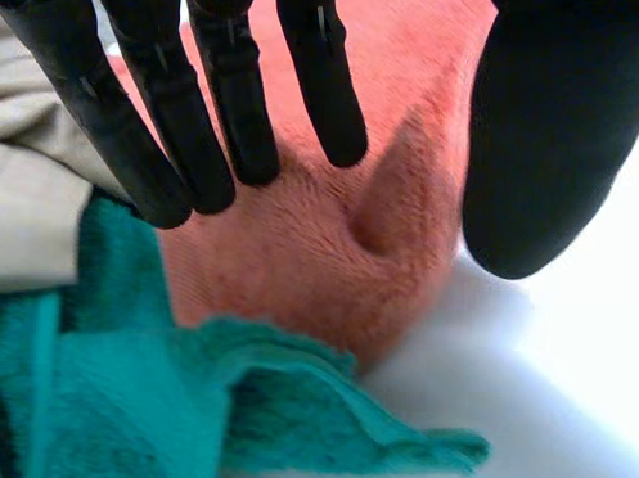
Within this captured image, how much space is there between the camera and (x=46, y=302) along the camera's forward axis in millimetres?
180

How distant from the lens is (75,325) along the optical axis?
0.182 metres

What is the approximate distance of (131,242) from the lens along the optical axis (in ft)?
0.649

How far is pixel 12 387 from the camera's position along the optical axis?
0.164 metres

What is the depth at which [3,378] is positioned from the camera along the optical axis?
16.5cm

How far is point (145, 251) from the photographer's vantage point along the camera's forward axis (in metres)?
0.198

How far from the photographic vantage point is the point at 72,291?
18.7cm

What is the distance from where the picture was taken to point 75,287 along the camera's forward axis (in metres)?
0.187

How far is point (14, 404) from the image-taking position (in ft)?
0.531
